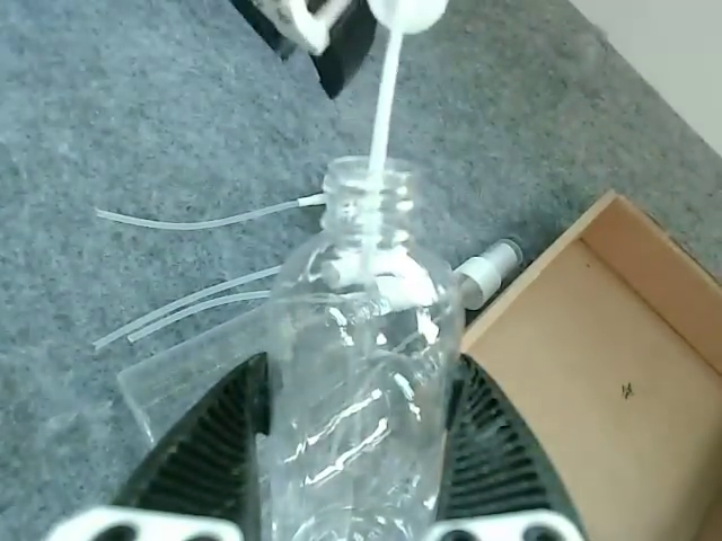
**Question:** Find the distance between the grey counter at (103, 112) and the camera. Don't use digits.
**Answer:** two hundred fifty-four millimetres

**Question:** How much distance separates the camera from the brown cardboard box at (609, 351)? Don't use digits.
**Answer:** two hundred seventy-four millimetres

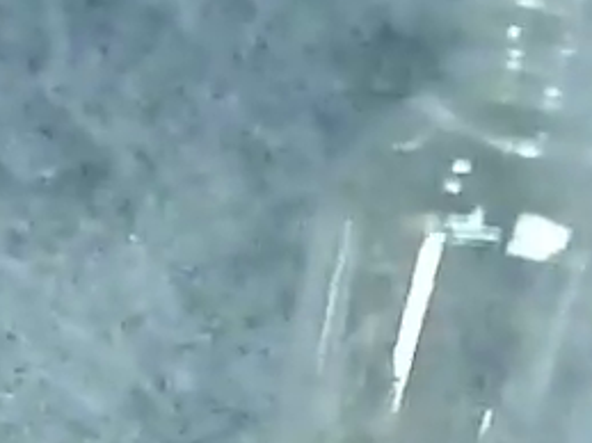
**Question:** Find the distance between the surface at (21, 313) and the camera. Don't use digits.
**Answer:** one hundred fifty-six millimetres

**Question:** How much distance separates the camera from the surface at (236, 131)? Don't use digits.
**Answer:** one hundred forty-three millimetres

